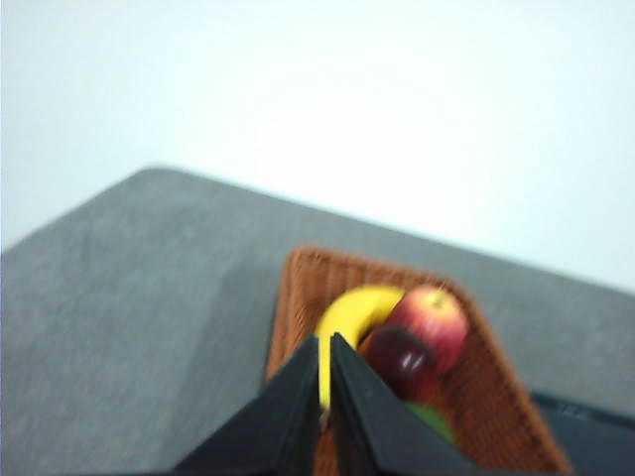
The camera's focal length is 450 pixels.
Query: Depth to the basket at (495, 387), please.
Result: 361 millimeters.
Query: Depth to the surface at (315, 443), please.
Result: 113 millimeters.
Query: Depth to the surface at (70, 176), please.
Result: 765 millimeters.
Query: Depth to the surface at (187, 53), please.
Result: 687 millimeters.
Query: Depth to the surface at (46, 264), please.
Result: 437 millimeters.
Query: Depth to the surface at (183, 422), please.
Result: 314 millimeters.
